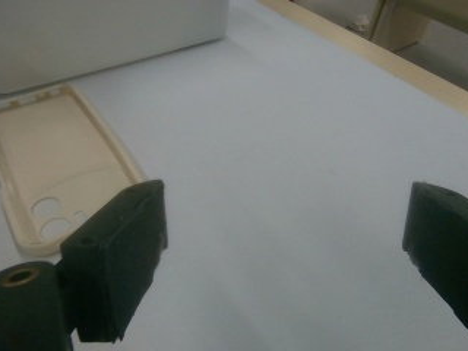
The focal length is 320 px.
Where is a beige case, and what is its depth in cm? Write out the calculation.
Location: (62, 164)
Opposite edges: (0, 193), (99, 120)
Apparent size = √((99 − 0)² + (193 − 120)²) = 123 px
Actual size ≈ 9.1 cm
Distance from the camera = focal length × actual size / apparent size = 320 × 9.1 / 123 = 23.7 cm
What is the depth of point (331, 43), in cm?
42.4
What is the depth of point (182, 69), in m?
0.348
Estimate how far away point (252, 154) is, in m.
0.271
